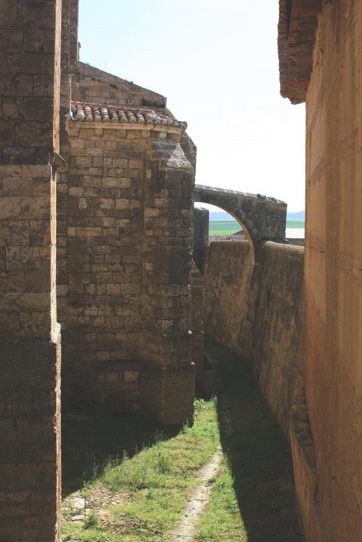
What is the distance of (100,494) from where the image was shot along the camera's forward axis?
797 cm

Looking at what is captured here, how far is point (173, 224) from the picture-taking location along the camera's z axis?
10.9m

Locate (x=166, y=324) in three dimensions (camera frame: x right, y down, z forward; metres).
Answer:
(-0.27, 1.02, 10.77)

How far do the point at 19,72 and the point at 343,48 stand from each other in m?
3.14

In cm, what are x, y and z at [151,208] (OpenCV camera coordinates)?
(-56, -121, 1088)

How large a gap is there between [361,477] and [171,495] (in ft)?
18.9

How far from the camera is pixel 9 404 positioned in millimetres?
5513

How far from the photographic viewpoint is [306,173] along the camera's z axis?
293 inches

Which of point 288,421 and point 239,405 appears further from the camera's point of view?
point 239,405

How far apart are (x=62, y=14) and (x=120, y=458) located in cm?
841

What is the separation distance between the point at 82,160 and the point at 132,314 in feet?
10.2

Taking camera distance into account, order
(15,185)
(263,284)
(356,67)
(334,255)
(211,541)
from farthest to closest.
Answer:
(263,284), (211,541), (15,185), (334,255), (356,67)

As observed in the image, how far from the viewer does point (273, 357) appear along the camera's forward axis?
1250 cm

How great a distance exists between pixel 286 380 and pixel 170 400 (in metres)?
2.24

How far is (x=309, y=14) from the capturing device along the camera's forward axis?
487 cm

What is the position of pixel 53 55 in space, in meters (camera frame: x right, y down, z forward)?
(-1.22, -2.07, 5.35)

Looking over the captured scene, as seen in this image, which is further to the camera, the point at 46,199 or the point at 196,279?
the point at 196,279

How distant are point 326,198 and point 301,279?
6.71m

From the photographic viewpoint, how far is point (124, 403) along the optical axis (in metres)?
11.1

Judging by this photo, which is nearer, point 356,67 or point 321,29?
point 356,67

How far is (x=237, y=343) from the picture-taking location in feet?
58.4

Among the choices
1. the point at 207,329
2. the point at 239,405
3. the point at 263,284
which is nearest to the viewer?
the point at 239,405

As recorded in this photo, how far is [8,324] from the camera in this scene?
544cm
